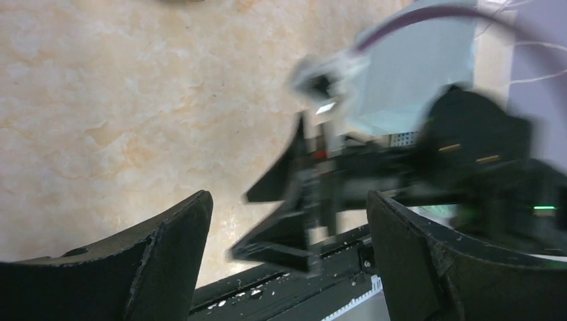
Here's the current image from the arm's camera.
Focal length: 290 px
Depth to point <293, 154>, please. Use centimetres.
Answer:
30.5 cm.
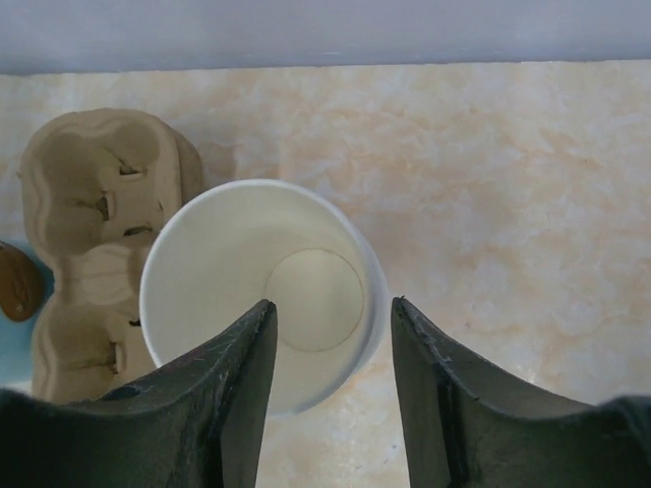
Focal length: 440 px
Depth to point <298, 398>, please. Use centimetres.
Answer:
16.9 cm.
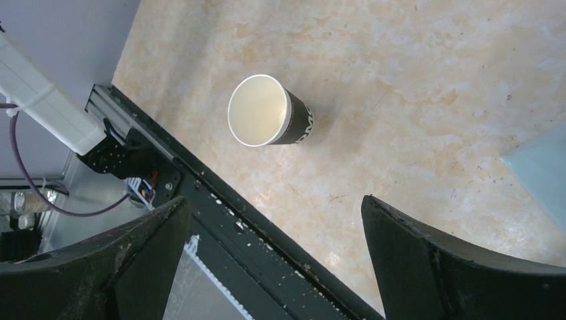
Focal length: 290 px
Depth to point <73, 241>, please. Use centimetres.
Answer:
75.4 cm.
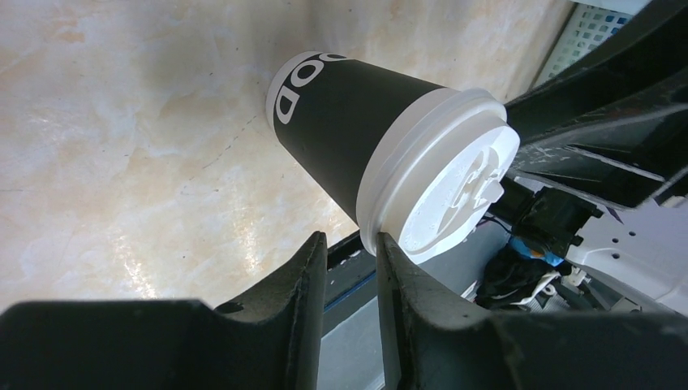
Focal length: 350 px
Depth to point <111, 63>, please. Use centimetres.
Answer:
14.5 cm.
